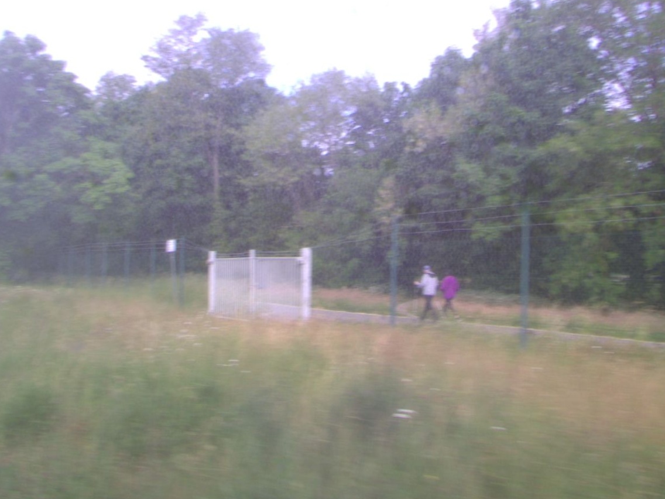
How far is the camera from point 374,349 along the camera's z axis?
6377mm

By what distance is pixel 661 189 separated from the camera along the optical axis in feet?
54.3

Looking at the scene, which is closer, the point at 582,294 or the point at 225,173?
the point at 582,294

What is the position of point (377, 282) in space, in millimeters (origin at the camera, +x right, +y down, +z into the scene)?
(2439, 1734, 30943)

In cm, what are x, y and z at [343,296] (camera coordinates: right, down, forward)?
(50, 185, 2381)

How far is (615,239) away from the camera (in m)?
21.7

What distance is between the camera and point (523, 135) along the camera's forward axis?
66.3ft

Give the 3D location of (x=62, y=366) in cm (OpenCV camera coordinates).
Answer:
(-283, 119, 621)

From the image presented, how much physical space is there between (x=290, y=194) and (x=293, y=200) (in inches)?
17.8

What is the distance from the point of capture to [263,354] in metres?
5.87

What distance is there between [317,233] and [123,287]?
13.3 m

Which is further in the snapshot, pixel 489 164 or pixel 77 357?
pixel 489 164

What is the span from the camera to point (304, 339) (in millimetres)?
6186

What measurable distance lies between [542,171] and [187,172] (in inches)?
1150

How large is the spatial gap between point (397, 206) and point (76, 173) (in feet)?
68.1

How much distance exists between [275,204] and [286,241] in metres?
2.58

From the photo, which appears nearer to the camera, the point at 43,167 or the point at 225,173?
the point at 43,167

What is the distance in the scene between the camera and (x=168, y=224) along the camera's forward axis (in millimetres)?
59052

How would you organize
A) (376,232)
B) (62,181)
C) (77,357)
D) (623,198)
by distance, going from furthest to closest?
(62,181) > (376,232) > (623,198) > (77,357)

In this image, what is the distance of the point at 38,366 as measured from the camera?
19.2ft

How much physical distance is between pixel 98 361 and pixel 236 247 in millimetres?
38586

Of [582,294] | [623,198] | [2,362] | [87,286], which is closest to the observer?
[2,362]

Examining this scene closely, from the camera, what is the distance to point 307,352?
20.0 feet
